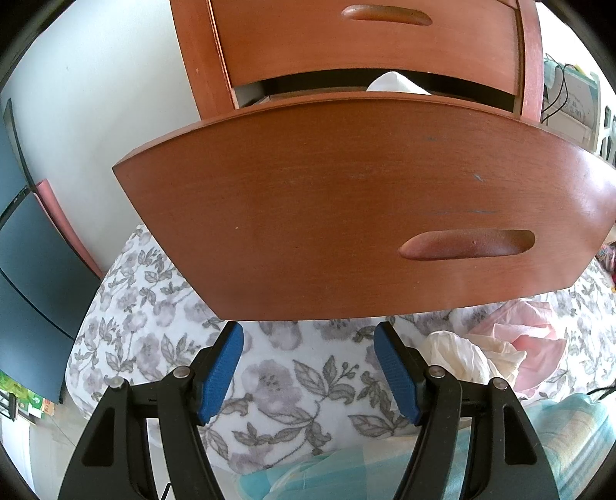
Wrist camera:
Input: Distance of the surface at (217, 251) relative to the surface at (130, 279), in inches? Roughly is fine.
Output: 18
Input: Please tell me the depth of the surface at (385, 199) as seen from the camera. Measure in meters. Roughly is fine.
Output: 0.09
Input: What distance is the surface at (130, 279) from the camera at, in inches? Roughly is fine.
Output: 17
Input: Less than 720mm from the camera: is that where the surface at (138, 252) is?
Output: Yes.
